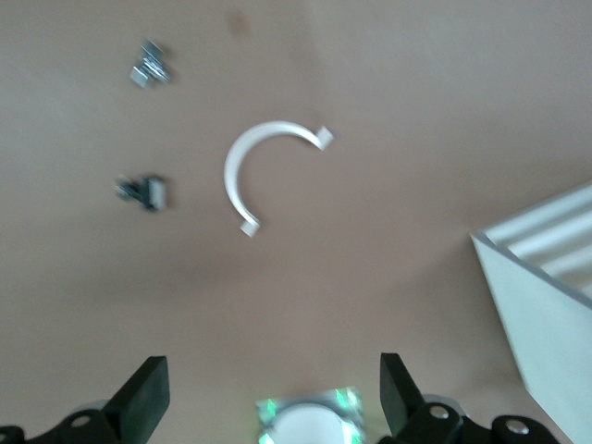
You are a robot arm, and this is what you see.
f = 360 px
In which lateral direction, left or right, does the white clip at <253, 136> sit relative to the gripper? Left!
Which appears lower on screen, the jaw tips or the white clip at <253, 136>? The jaw tips are lower in the picture.
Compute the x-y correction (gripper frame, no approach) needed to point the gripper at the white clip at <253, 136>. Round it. Shift 6 centimeters to the left and 16 centimeters up.
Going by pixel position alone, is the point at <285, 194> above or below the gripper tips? In the shot, the point at <285, 194> is above the gripper tips.
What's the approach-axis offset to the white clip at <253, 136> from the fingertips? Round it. 37 centimeters or so.
